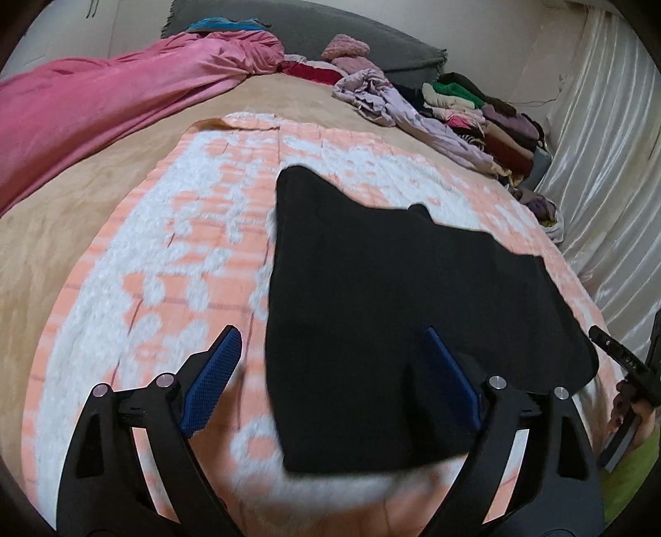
<question>Is the spot at (x=466, y=390) in front of the spot at (x=538, y=198), as seen from the camera? Write 1 for yes and 0 for no.</question>
<answer>1</answer>
<question>Where along the depth axis is the spot at (x=204, y=284), counting from the camera? Roughly is fine. Tell me briefly.</question>
<answer>6 in from the camera.</answer>
<question>Quick one: how much further out is the spot at (x=369, y=105) than the spot at (x=219, y=88)? Roughly is fine. Tell me briefly.</question>
<answer>Close to 7 in.</answer>
<question>between the spot at (x=316, y=51) and the spot at (x=194, y=258) which is further from camera
Tell me briefly.</question>
<answer>The spot at (x=316, y=51) sits farther back.</answer>
